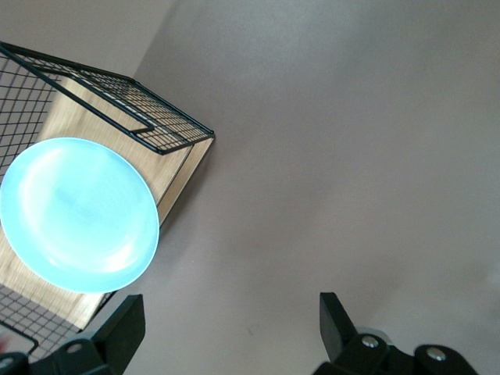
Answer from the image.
Operator: How far off is the plate located at (79, 214) from the fingertips in each gripper direction? Roughly is fine.
Robot: 18 cm left, 1 cm up and 18 cm forward in the gripper frame.
